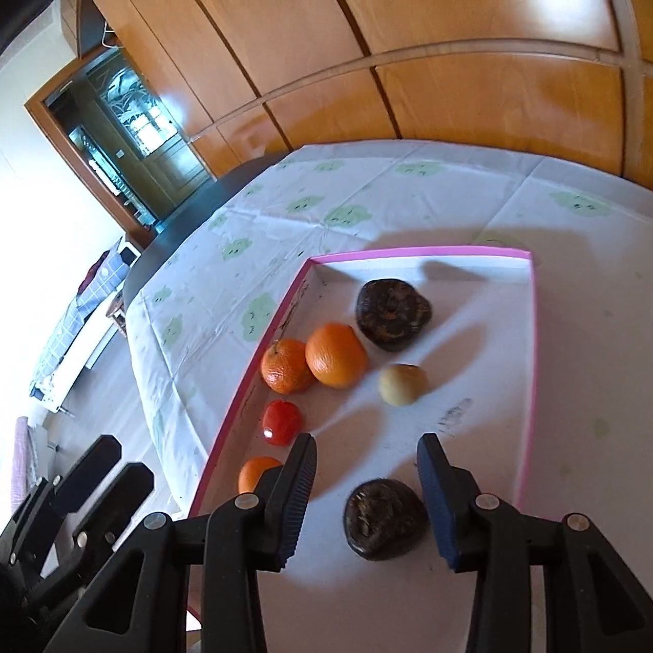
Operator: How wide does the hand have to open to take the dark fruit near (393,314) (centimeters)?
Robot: Roughly 5.0cm.
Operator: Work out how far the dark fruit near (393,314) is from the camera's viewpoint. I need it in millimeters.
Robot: Estimated at 204mm.
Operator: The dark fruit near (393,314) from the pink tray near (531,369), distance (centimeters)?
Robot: roughly 9.4cm
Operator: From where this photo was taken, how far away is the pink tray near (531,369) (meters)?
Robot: That's 0.153m.
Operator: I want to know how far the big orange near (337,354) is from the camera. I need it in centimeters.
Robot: Depth: 19.5cm.
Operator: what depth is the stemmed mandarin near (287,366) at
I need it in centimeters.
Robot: I'd say 20.5cm.
